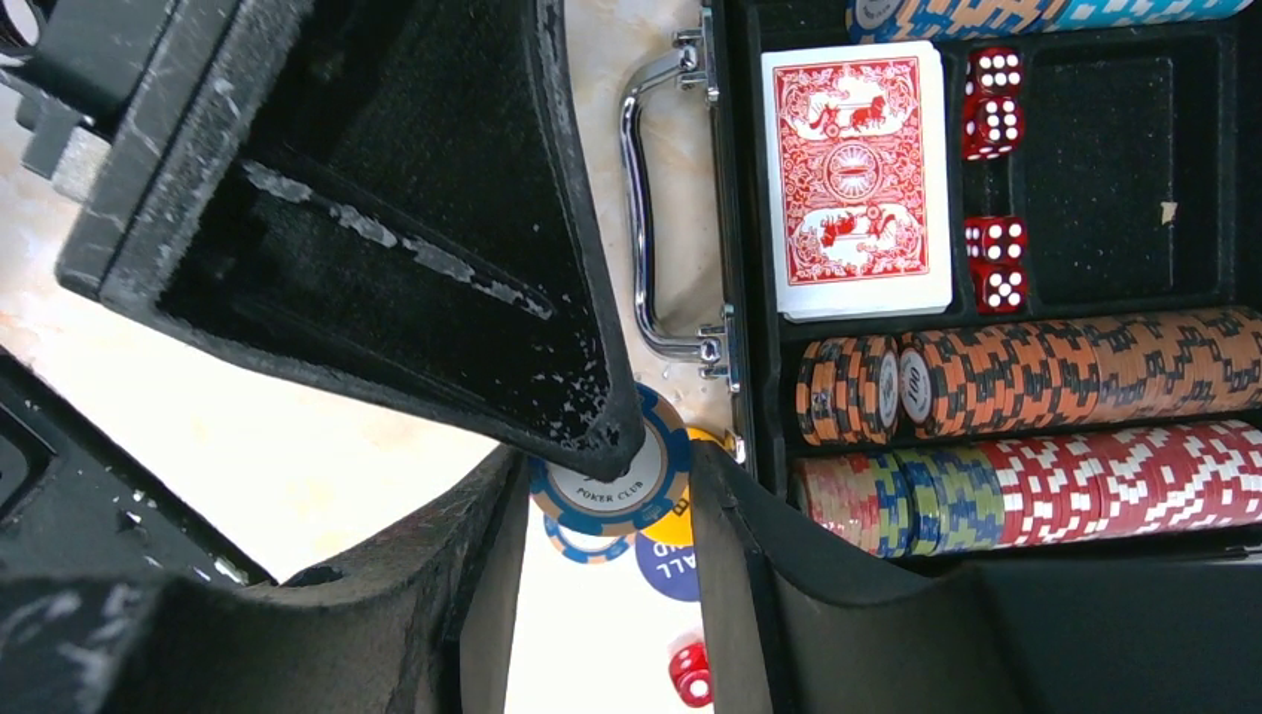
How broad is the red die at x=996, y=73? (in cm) About 2.0 cm.
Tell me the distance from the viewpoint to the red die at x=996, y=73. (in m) I'd estimate 0.230 m.
